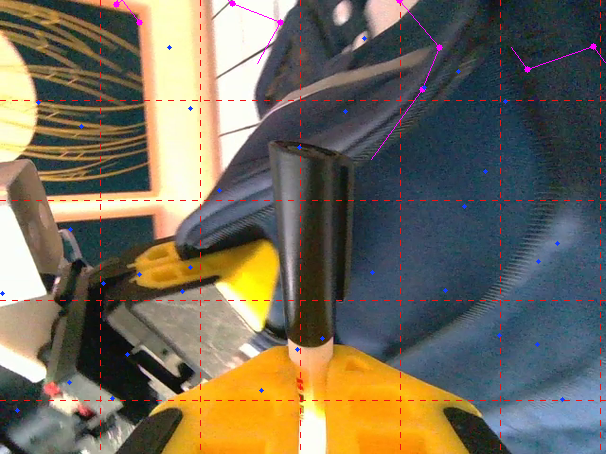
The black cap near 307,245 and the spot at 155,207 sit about 688 millimetres from each other.
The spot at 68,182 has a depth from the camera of 613 millimetres.
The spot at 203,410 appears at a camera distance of 63 millimetres.
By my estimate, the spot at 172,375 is 171 millimetres from the camera.
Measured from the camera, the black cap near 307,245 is 69 millimetres away.
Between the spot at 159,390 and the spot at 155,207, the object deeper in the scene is the spot at 155,207.
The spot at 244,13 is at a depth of 556 millimetres.
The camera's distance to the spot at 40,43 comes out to 572 millimetres.
